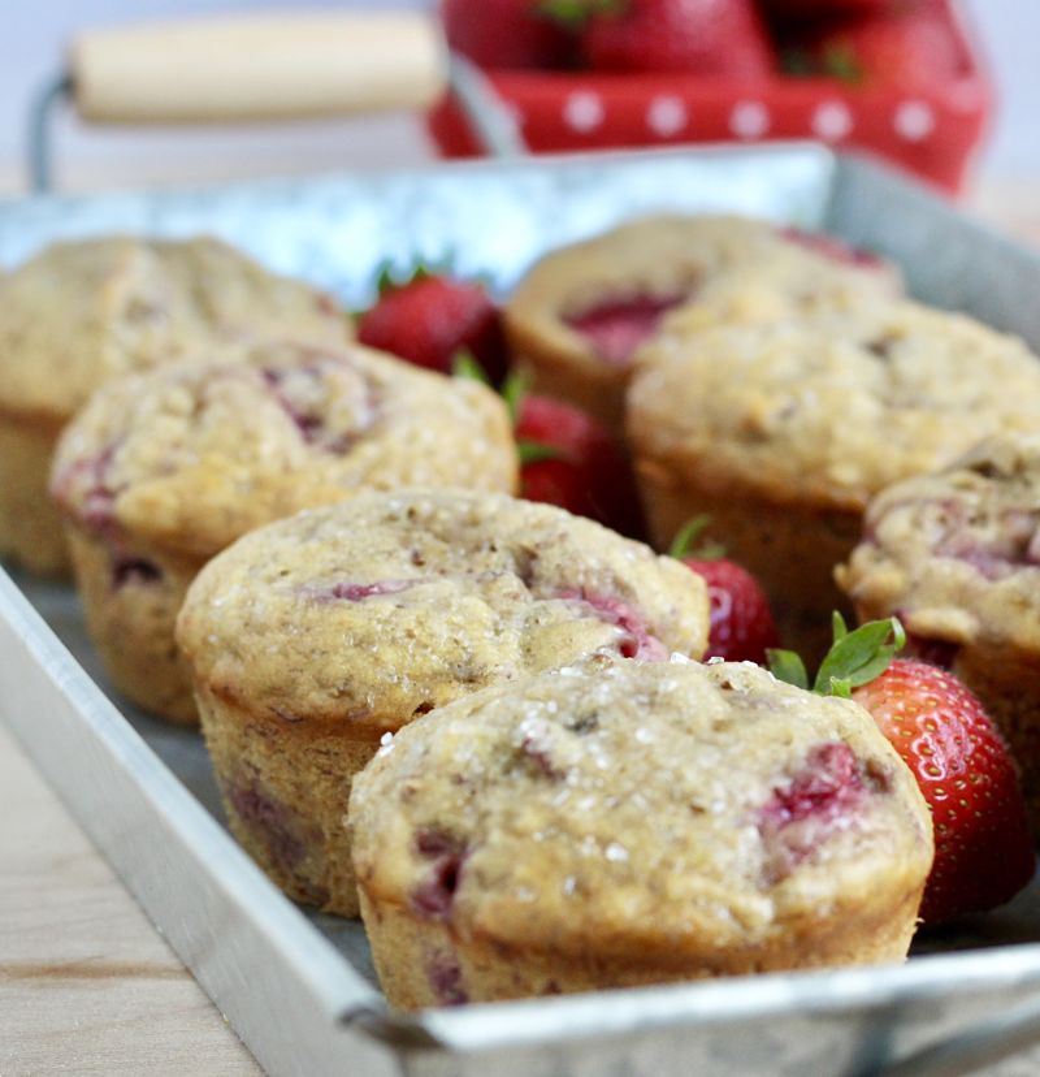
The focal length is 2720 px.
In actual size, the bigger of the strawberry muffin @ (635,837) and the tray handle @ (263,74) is the tray handle.
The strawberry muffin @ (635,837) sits 0.34 metres from the camera.
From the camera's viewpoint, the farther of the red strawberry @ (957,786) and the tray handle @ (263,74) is the tray handle.
